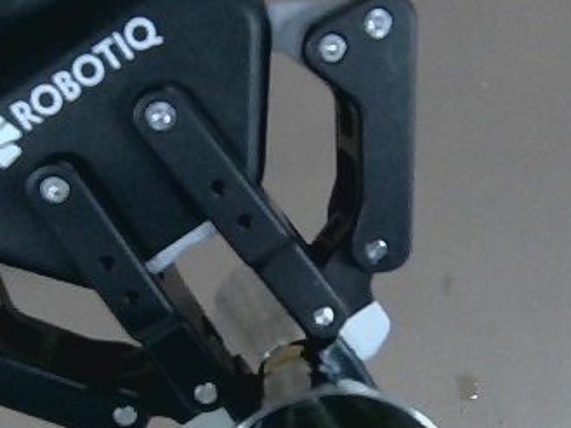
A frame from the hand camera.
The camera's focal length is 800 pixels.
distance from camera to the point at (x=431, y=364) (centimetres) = 38.3
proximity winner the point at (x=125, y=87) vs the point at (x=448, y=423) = point at (x=125, y=87)
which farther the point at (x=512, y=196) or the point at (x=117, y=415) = point at (x=512, y=196)
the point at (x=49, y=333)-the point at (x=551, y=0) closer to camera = point at (x=49, y=333)
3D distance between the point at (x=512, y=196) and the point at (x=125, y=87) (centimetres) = 28.3
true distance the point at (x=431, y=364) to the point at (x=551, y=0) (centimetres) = 19.0
